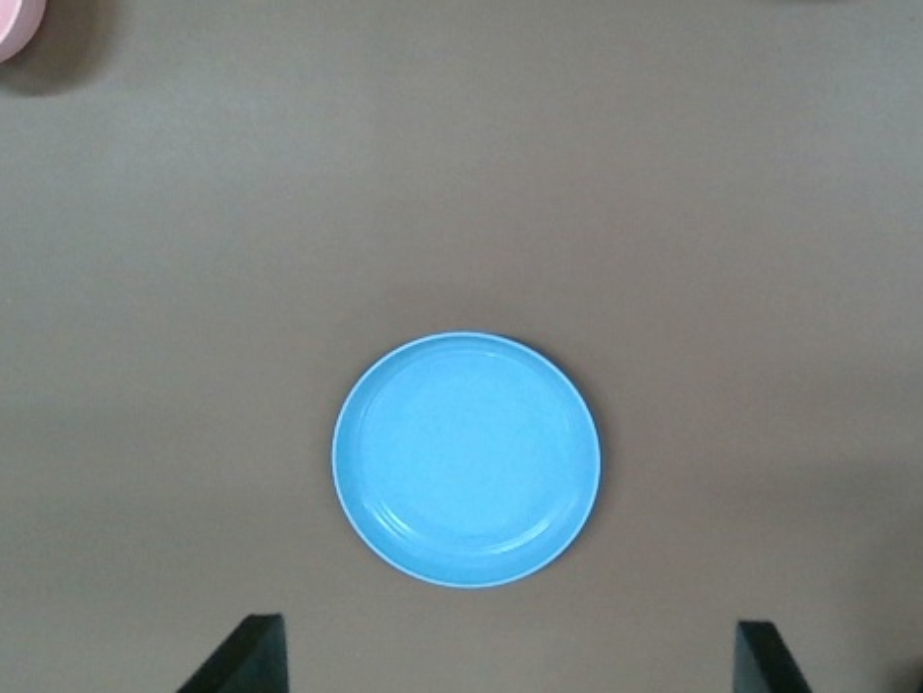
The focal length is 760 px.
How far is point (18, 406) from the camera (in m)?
0.583
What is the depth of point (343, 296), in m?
0.565
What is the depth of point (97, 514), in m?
0.599
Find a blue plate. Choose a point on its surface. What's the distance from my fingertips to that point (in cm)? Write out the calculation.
Where the fingertips would meet: at (517, 638), depth ~ 16.4 cm
Blue plate: at (465, 447), depth ~ 57.7 cm
Forward = object depth - fingertip depth = 57.7 - 16.4 = 41.3 cm
Right of the fingertips ~ -6.7 cm
Down from the fingertips ~ 0.6 cm
Total distance = sqrt(forward**2 + right**2 + down**2) = sqrt(41.3**2 + (-6.7)**2 + 0.6**2) = 41.8 cm
